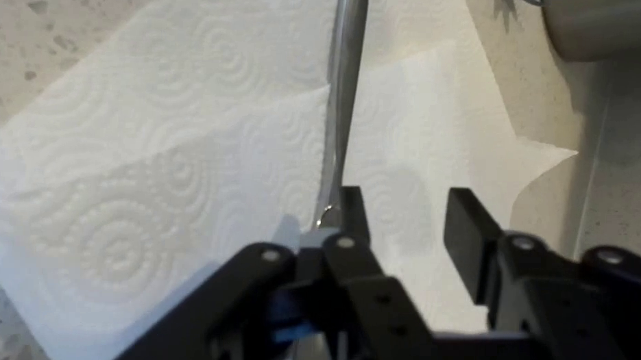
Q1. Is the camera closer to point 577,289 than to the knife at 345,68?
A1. yep

